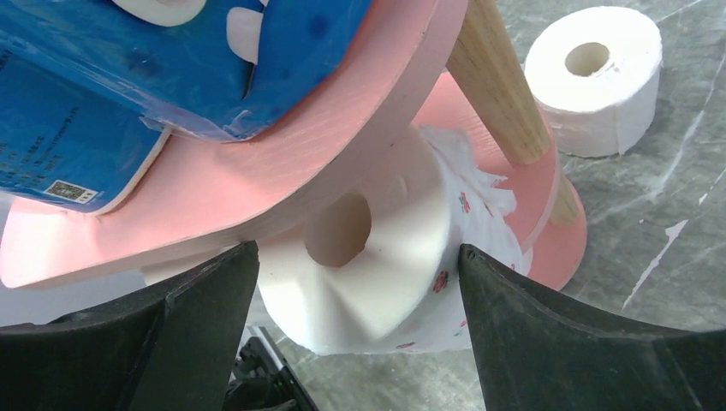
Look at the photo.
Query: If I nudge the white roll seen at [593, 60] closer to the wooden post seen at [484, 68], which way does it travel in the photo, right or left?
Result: left
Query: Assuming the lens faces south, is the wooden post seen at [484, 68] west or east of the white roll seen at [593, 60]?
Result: east
